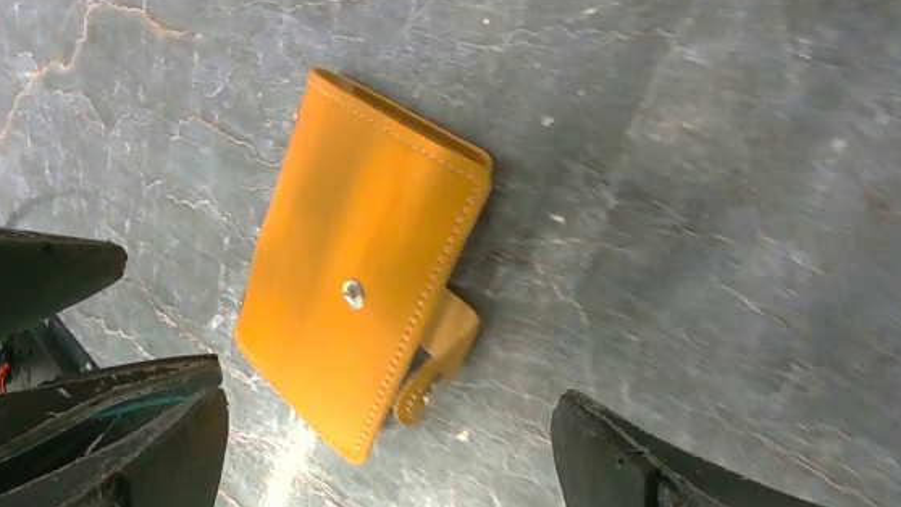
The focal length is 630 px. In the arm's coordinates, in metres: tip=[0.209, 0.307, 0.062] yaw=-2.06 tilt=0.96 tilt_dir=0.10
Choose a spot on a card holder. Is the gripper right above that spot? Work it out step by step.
Card holder: pixel (359, 304)
Going straight down, the gripper lands at: (494, 370)
Offset right in the image: about -0.036 m
Offset up in the image: about 0.019 m
Image right, in the arm's axes = (cos(yaw), sin(yaw)) = (cos(-2.06), sin(-2.06)) = (-0.470, -0.883)
Image up, in the arm's axes = (-sin(yaw), cos(yaw)) = (0.883, -0.470)
Move = offset right * image right + offset up * image up = -0.036 * (-0.470, -0.883) + 0.019 * (0.883, -0.470) = (0.034, 0.023) m
Goal = tip + move = (0.209, 0.307) + (0.034, 0.023) = (0.243, 0.330) m
Distance to move = sqrt(0.034^2 + 0.023^2) = 0.041 m
Lined up (within 0.02 m)? 0.041 >= 0.02, so no
